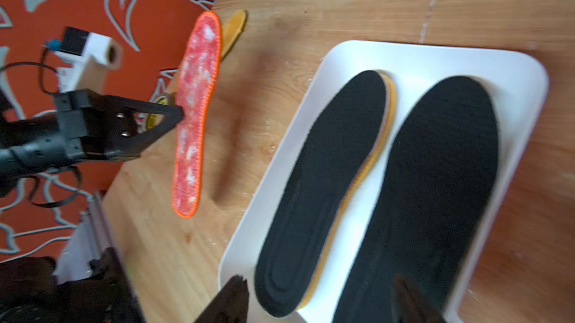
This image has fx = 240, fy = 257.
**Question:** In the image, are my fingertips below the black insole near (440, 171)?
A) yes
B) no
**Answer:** A

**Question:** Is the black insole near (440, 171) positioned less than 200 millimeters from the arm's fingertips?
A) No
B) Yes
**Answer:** B

